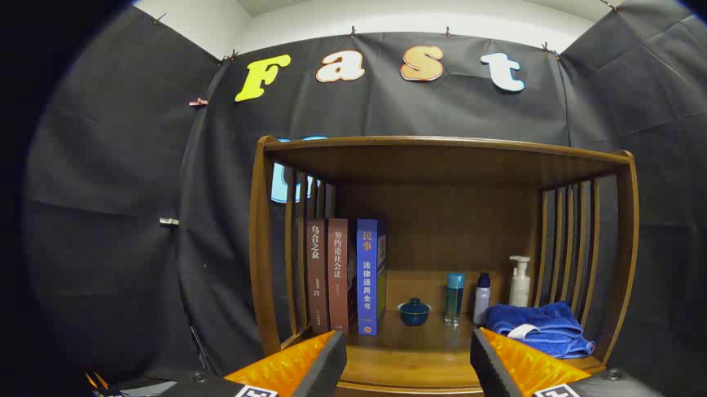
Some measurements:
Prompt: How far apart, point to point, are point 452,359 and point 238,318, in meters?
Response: Approximately 1.161 m.

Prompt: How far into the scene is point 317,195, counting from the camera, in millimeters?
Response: 624 mm.

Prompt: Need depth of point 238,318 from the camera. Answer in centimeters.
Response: About 114.8 cm.

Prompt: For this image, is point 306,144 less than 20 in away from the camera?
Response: Yes.

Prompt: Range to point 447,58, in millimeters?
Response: About 1102 mm from the camera.

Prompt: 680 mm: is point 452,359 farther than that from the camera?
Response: No.

